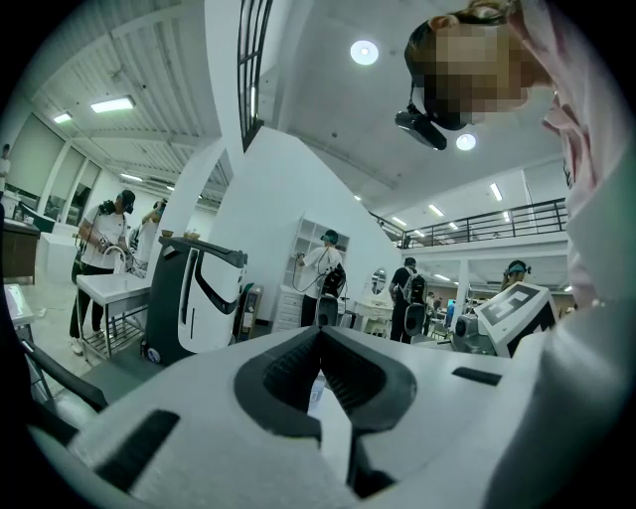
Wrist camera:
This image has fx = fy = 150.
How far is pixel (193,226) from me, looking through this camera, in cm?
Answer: 385.3 cm.
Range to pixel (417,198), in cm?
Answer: 545.0 cm.
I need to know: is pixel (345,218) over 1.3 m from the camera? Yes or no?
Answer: Yes.
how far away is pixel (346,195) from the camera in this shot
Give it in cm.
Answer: 290.0 cm.
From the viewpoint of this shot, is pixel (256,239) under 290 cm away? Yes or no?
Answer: Yes.
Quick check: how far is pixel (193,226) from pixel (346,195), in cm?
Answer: 455.9 cm.
